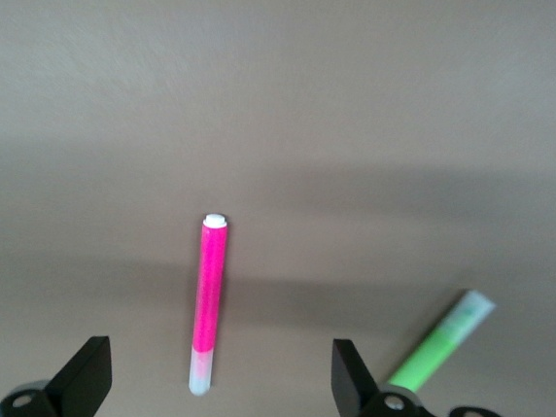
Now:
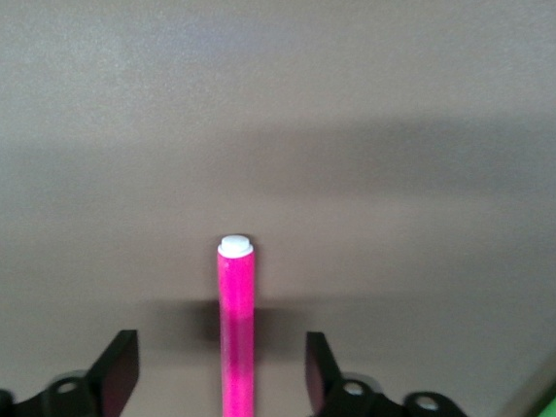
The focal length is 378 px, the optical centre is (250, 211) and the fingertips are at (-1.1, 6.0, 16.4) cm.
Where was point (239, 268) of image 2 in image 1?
[215, 237]
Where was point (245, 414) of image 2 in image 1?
[208, 342]
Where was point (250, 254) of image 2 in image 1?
[224, 227]
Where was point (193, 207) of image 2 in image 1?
[190, 192]
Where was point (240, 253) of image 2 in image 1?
[217, 225]
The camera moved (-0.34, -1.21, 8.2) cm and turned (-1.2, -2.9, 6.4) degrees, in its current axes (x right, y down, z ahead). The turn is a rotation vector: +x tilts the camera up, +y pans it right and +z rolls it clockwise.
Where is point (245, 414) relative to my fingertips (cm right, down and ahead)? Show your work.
Same point in image 1: (208, 342)
Lens distortion: small
With the camera's turn undone = (208, 342) rotated by (1.2, 2.9, -6.4) degrees = (242, 336)
Shift in y = 336 - 414 = -78 px
Pixels from centre = 336 - 211 = 125 px
Depth = (focal length · move down - pixels from centre · move ahead) / shift = (378 · (-1.21) - 125 · 8.2) / (-78) = (-457.38 - 1025) / (-78) = -1482.38 / (-78) = 19.0 cm
Right of the camera = (x - centre x) · depth / focal length = (245 - 250) · 19.0 / 378 = -0.3 cm
Down from the camera = (y - centre y) · depth / focal length = (414 - 211) · 19.0 / 378 = 10.2 cm
Offset = (right, down, depth) - fingertips = (-0.3, 10.2, 19.0) - (-1.1, 6.0, 16.4) = (0.8, 4.2, 2.6) cm
Is that point where the fingertips would close? no
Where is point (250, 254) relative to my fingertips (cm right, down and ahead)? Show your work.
Same point in image 1: (224, 227)
Lens distortion: small
With the camera's turn undone = (224, 227) rotated by (1.2, 2.9, -6.4) degrees = (245, 221)
Shift in y = 221 - 254 = -33 px
Pixels from centre = 221 - 211 = 10 px
Depth = (focal length · move down - pixels from centre · move ahead) / shift = (378 · (-1.21) - 10 · 8.2) / (-33) = (-457.38 - 82) / (-33) = -539.38 / (-33) = 16.3 cm
Right of the camera = (x - centre x) · depth / focal length = (250 - 250) · 16.3 / 378 = 0.0 cm
Down from the camera = (y - centre y) · depth / focal length = (254 - 211) · 16.3 / 378 = 1.9 cm
Offset = (right, down, depth) - fingertips = (0.0, 1.9, 16.3) - (-1.1, 6.0, 16.4) = (1.1, -4.1, -0.1) cm
Is that point where the fingertips would close? no
